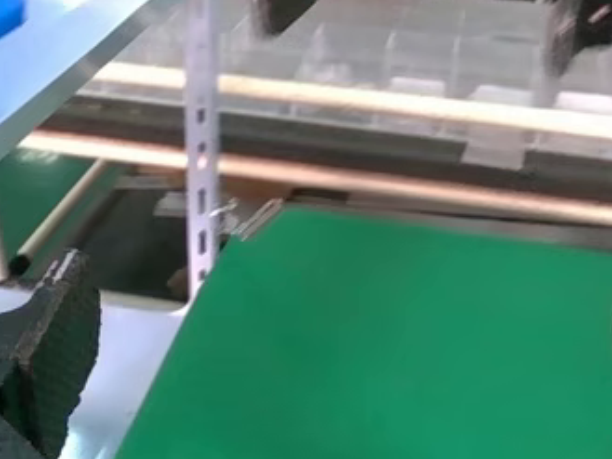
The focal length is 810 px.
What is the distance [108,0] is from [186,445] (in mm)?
302

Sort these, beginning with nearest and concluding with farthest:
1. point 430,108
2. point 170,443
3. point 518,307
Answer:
point 170,443 → point 518,307 → point 430,108

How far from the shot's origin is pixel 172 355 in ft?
2.097

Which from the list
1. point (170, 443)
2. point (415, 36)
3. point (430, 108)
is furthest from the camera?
point (415, 36)

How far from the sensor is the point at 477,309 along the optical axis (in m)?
0.697

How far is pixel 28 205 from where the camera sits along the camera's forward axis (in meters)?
1.871

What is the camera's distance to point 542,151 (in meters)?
0.985

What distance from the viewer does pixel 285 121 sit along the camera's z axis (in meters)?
1.032

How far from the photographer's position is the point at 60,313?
0.446ft

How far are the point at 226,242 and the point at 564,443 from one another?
367 mm

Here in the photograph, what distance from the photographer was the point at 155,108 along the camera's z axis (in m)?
1.056

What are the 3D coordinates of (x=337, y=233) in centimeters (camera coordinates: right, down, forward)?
(3.1, 0.4, 78.7)

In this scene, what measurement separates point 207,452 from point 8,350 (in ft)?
1.510

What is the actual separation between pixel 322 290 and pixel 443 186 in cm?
32.7

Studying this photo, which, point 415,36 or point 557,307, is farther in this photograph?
point 415,36

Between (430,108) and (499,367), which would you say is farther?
(430,108)

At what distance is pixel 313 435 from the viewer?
1.890ft

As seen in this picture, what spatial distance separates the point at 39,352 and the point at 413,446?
47.8 centimetres

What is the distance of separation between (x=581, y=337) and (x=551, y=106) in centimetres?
41.5

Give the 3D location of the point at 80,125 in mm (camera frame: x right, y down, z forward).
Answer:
(-291, -135, 1053)

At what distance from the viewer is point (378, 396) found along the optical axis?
1.999 ft

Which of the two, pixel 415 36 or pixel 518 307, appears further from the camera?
pixel 415 36

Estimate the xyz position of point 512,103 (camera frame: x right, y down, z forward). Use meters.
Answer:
(0.258, -0.158, 1.007)
